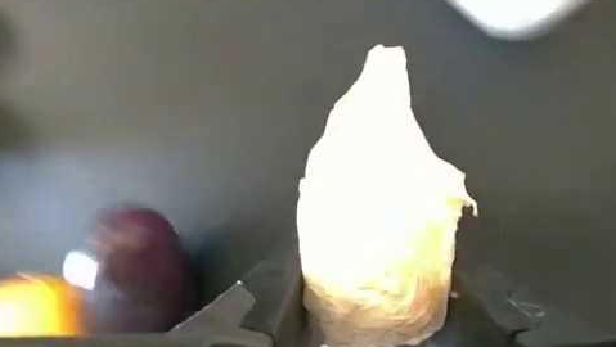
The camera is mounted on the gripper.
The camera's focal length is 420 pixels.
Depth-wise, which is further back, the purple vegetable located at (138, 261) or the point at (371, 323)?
purple vegetable located at (138, 261)
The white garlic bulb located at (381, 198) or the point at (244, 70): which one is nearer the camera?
white garlic bulb located at (381, 198)
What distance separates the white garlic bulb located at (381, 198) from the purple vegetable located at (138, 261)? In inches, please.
4.9
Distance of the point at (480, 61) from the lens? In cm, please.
16.2
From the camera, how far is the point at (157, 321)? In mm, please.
171
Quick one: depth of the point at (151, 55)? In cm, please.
20.2
